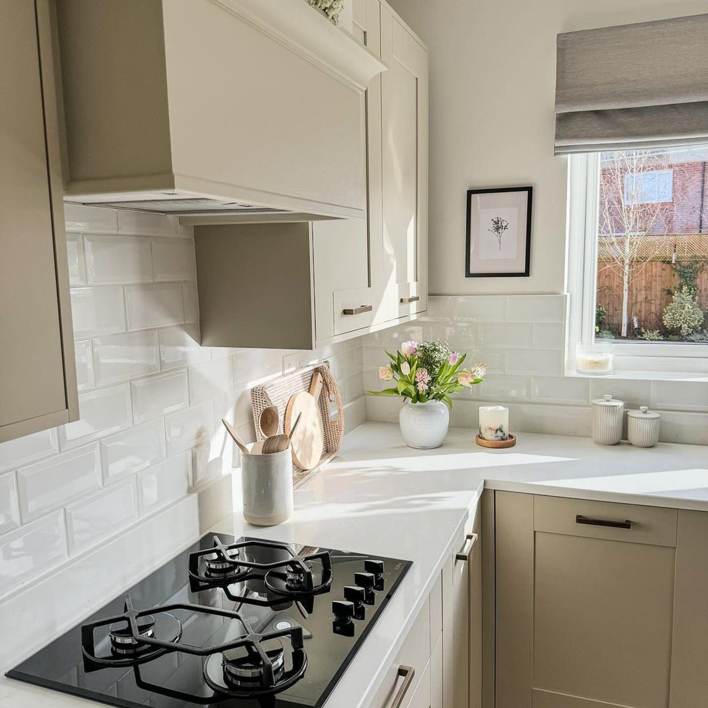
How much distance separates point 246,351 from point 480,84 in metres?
1.42

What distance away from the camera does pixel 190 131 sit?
93cm

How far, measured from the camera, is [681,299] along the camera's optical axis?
2484mm

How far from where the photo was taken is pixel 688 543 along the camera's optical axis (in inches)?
73.4

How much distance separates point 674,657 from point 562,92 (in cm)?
186

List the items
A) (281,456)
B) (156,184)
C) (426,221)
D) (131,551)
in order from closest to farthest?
(156,184) < (131,551) < (281,456) < (426,221)

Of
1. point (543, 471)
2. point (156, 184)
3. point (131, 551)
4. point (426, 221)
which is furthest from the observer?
point (426, 221)

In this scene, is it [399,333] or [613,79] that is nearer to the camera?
[613,79]

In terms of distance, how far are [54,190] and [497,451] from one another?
1.80m

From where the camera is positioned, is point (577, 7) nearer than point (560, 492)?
No

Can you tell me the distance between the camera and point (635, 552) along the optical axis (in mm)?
1926

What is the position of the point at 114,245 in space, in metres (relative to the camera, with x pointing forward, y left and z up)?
(1.37, 0.49, 0.22)

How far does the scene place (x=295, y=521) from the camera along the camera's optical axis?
175 centimetres

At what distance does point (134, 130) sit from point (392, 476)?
143 cm

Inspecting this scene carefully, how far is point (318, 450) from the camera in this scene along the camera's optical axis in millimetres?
2154

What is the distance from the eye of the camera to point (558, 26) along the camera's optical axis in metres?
2.38

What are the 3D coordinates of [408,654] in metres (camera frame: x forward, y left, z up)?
(1.34, -0.11, -0.61)

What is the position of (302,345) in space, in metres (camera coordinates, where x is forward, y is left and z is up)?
(1.59, 0.12, 0.02)

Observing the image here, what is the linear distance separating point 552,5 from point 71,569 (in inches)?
92.5

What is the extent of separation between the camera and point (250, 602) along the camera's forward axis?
1.36 m

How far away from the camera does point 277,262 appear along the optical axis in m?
1.57

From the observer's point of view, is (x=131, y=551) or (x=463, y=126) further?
(x=463, y=126)

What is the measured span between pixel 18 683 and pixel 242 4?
3.79 feet
